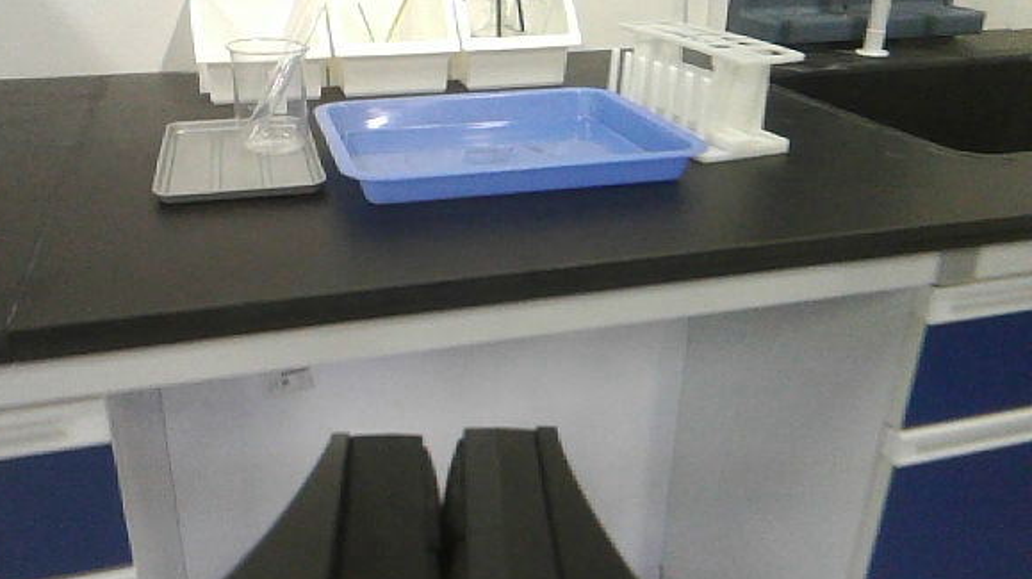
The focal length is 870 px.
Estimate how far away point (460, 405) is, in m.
1.107
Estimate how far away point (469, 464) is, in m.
0.109
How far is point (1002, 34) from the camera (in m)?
1.455
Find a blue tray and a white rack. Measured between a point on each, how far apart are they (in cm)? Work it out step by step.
Blue tray: at (448, 145), depth ≈ 89.3 cm
White rack: at (701, 77), depth ≈ 85.6 cm
Difference in the image plane ≈ 25.4 cm
Depth difference = 89.3 - 85.6 = 3.7 cm
Total distance = √(difference in the image plane² + depth difference²) = √(25.4² + 3.7²) = 25.7 cm
